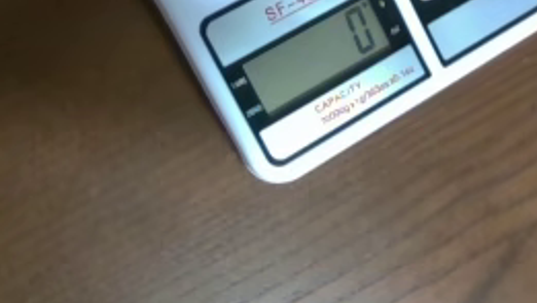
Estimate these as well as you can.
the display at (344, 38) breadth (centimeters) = 1.8
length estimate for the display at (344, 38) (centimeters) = 5.0
